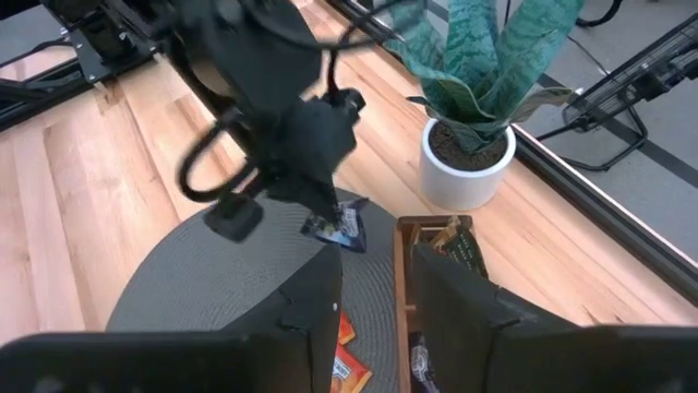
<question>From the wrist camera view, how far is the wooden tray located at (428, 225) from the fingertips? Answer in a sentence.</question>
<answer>Measured at the fingertips, my distance to the wooden tray is 23.8 cm.</answer>
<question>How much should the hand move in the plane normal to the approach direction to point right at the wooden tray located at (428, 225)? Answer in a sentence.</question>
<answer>To center the wooden tray located at (428, 225) on the tool axis, the gripper moves 6.7 cm right and 8.6 cm down.</answer>
